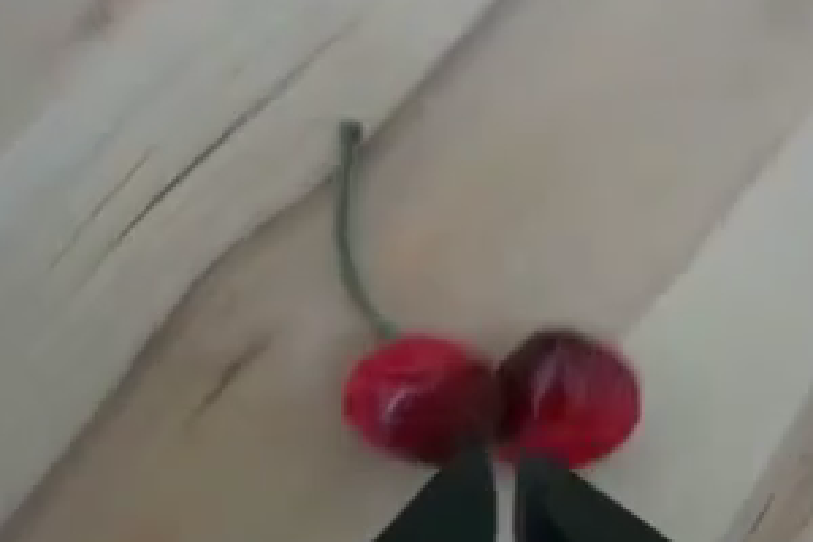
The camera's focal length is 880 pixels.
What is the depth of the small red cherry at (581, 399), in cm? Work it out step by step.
True size: about 2.2 cm
Edges: (502, 399), (638, 399)
Size in pixels = 638 - 502 = 136 px
Depth = focal length * true size / size in pixels = 880 * 2.2 / 136 = 14.2 cm
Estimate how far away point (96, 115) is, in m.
0.121
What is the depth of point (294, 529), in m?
0.132
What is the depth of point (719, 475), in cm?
15.9
